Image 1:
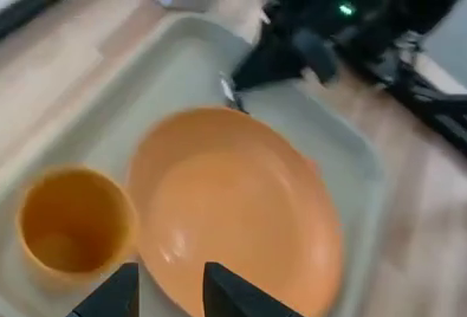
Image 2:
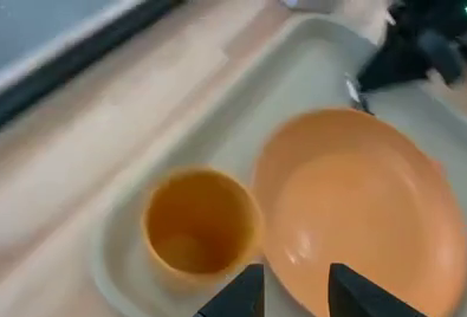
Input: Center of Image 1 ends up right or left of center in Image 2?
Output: right
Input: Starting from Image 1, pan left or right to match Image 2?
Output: left
